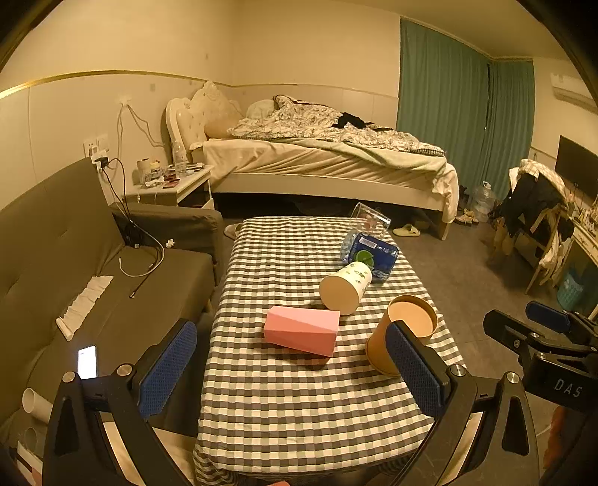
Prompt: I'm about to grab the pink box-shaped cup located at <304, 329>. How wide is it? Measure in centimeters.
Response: 5.6 centimeters

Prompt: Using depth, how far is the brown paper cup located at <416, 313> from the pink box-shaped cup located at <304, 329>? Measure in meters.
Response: 0.151 meters

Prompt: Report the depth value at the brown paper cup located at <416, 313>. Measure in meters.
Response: 0.267 meters

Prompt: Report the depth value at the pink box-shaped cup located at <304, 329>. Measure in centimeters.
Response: 27.8 centimeters

